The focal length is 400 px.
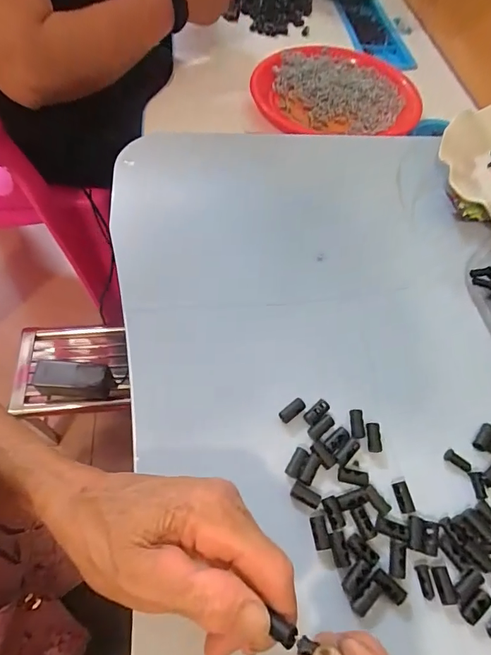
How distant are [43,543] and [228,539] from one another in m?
0.229

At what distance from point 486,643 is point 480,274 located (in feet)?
0.805

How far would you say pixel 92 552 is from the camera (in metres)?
0.178

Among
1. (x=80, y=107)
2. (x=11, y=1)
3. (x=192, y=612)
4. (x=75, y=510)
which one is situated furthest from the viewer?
(x=80, y=107)

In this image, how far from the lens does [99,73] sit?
0.559 meters

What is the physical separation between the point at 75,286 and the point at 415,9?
3.412 feet

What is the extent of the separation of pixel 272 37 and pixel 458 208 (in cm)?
47.1

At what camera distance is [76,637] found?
0.953ft

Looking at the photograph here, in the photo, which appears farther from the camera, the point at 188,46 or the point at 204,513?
the point at 188,46

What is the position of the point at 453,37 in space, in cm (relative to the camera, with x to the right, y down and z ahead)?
(31.6, -44.2, 61.6)

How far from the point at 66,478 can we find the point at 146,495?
5.2 centimetres

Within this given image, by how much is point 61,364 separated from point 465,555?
0.730 metres

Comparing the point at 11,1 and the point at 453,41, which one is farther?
the point at 453,41

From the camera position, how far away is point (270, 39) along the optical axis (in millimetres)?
644

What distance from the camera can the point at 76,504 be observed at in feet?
0.640

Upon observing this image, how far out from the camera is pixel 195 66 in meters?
0.624

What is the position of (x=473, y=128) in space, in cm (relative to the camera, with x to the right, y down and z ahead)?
(22.7, -19.8, 40.3)

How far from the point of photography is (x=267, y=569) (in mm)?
180

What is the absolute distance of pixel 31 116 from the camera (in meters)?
0.634

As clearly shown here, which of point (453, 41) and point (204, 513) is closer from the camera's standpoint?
point (204, 513)

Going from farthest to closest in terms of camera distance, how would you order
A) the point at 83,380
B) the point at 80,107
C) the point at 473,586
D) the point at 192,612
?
the point at 83,380 → the point at 80,107 → the point at 473,586 → the point at 192,612

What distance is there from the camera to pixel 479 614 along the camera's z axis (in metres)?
0.222

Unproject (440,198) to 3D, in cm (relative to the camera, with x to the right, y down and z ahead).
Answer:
(18.5, -12.2, 38.4)
